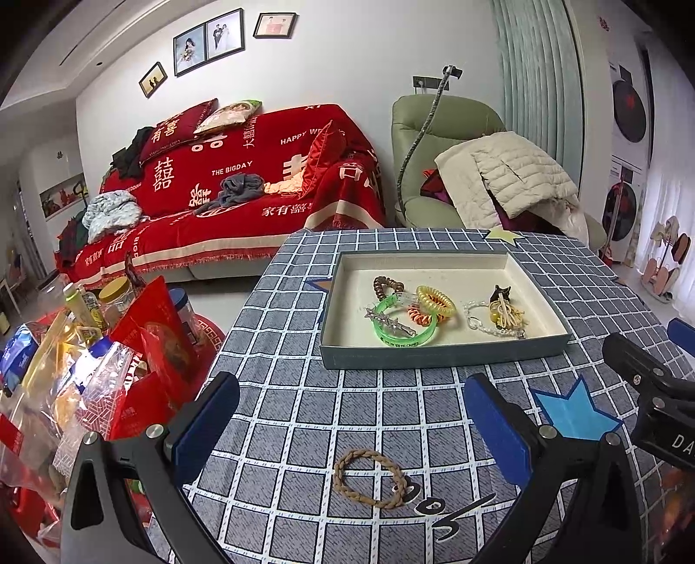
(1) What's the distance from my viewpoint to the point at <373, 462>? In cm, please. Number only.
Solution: 18.7
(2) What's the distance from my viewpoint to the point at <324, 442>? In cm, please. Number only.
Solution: 20.5
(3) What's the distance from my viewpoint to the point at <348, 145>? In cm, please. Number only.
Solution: 140.5
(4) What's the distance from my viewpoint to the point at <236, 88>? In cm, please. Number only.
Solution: 141.2
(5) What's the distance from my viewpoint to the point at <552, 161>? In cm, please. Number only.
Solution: 69.2
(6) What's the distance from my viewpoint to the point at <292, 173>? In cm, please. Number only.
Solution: 144.5
